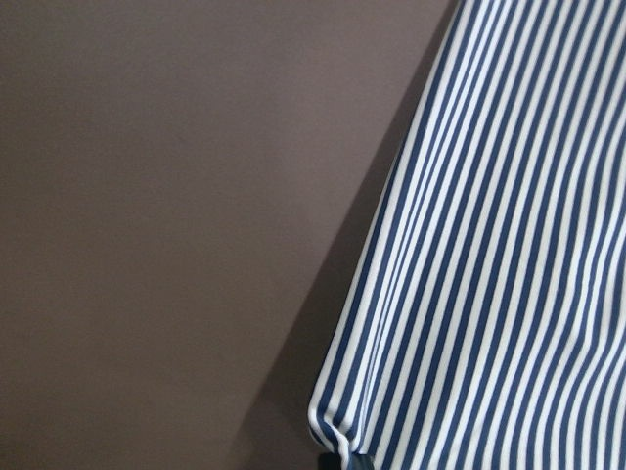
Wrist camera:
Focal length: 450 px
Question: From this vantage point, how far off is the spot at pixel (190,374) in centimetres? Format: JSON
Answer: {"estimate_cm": 19.0}

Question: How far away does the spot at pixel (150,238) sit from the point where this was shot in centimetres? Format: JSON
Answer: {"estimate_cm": 19.5}

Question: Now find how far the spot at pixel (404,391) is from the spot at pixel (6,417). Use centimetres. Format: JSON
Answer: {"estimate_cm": 16.8}

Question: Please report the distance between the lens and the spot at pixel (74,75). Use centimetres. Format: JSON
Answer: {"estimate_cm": 20.1}

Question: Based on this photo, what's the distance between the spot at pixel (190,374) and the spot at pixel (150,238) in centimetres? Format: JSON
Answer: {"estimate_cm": 6.0}

